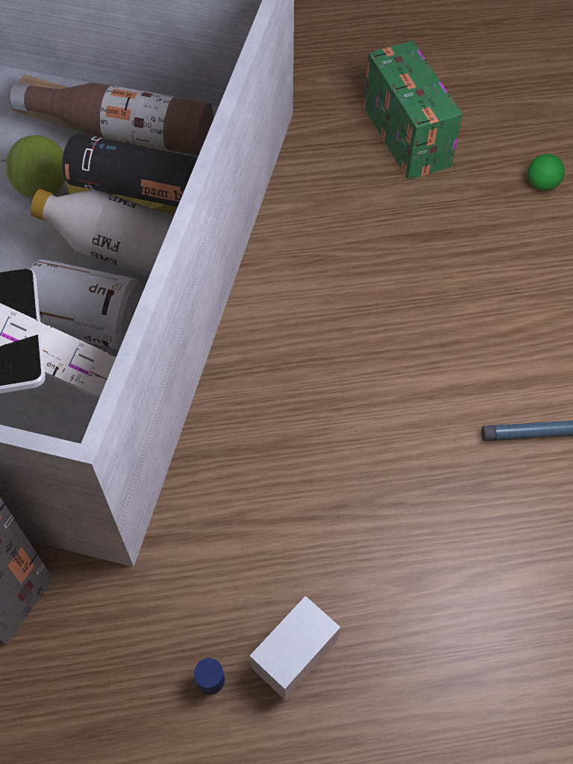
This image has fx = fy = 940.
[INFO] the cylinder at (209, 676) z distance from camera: 788 mm
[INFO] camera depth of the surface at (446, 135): 1062 mm
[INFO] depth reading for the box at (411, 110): 1044 mm
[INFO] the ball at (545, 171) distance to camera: 1064 mm
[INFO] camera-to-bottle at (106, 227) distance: 956 mm
